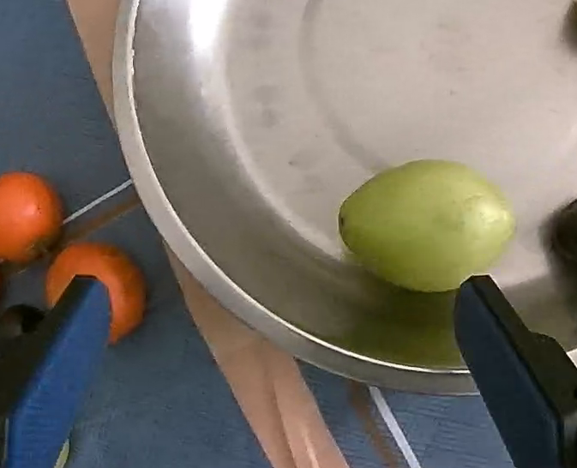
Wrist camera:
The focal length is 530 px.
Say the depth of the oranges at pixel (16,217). Somewhere near 176 mm.
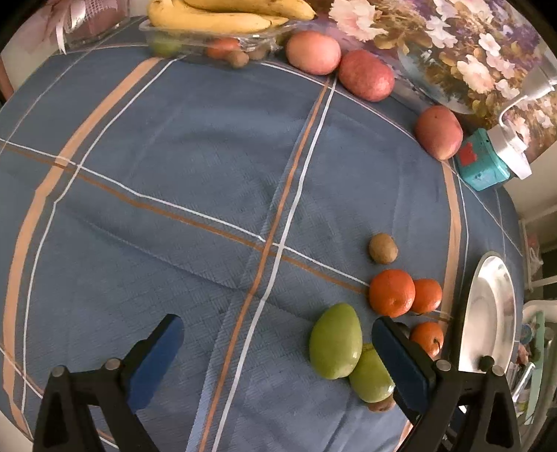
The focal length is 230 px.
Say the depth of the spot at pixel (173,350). Somewhere near 82 mm.
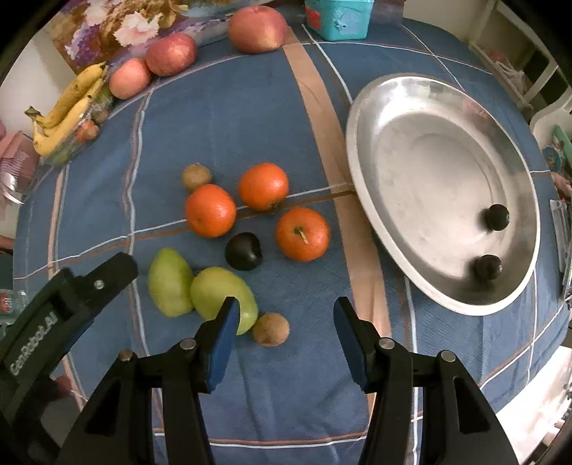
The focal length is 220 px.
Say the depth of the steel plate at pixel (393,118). Somewhere near 168 mm.
